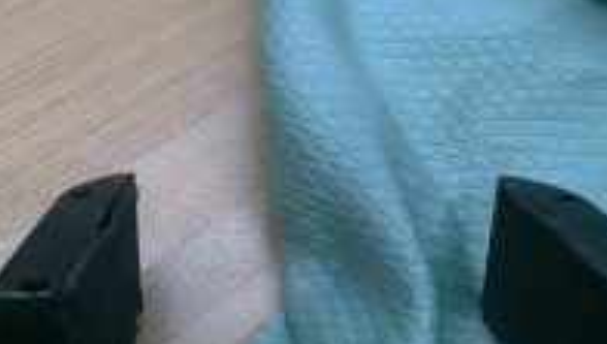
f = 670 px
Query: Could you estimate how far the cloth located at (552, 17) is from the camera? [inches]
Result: Approx. 5 inches.
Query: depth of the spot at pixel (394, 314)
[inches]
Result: Approx. 3 inches.
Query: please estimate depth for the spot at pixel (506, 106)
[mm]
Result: Approx. 117 millimetres.
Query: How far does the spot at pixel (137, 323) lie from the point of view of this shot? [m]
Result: Approx. 0.10 metres.
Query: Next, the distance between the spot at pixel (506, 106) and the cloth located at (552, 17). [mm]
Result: Approx. 34 millimetres.
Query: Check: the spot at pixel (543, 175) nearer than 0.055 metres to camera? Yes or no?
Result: No.
